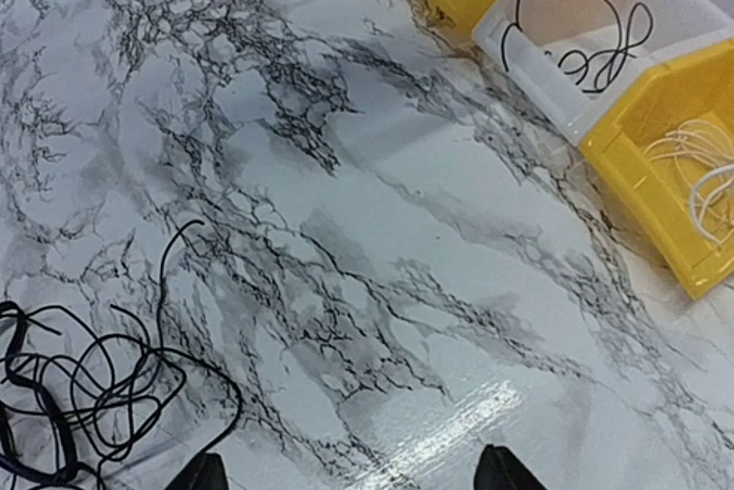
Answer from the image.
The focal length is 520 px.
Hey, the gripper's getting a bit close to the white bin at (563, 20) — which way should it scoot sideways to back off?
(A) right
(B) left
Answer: (B) left
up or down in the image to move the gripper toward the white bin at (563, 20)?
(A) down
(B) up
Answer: (B) up
